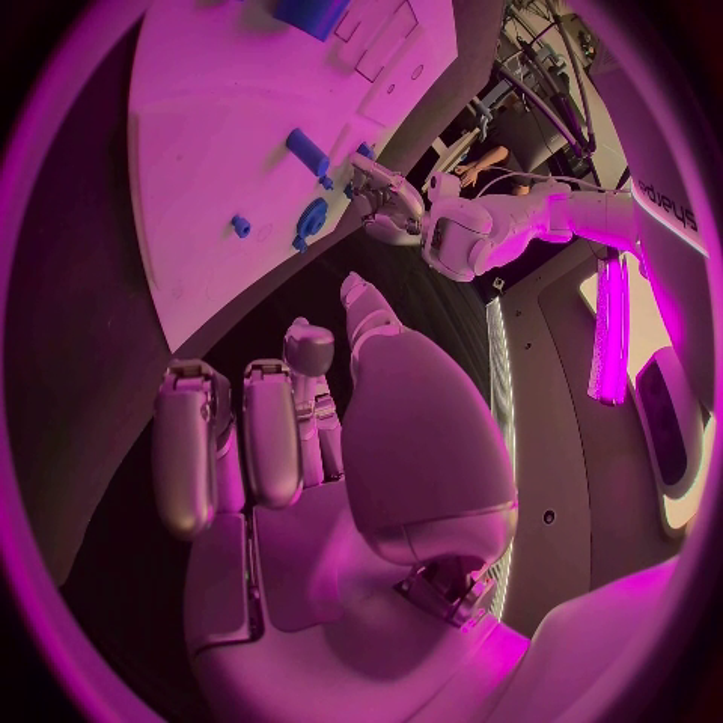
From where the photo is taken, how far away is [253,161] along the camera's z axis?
0.108 m

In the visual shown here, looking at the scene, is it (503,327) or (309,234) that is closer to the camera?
(309,234)

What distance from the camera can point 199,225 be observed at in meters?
0.105

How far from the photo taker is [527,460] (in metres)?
1.046

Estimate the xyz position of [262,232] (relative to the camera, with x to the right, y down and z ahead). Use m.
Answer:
(-0.111, -0.122, 0.207)

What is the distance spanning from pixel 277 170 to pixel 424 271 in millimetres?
1543

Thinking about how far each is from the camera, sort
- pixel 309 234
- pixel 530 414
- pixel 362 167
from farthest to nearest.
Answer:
pixel 530 414, pixel 309 234, pixel 362 167

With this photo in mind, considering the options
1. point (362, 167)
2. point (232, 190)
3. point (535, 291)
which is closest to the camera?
point (232, 190)

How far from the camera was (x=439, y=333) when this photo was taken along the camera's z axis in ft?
4.336

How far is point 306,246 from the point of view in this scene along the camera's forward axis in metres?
0.314

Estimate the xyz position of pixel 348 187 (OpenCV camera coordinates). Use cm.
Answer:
(-1.3, -24.2, 30.4)

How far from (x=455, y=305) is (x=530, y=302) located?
1165 mm

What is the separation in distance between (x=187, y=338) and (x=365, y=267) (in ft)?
3.080

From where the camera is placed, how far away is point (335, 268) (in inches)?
33.72

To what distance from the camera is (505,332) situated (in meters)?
1.934

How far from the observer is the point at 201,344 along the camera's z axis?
0.250 metres

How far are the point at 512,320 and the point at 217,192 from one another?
267.7cm

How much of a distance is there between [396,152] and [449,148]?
130.7 centimetres

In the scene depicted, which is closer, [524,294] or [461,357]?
[461,357]

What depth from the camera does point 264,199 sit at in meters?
0.154

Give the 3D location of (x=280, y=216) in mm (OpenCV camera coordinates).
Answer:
(-91, -141, 212)

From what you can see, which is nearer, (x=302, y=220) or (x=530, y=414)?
(x=302, y=220)

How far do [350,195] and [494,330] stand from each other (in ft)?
8.050
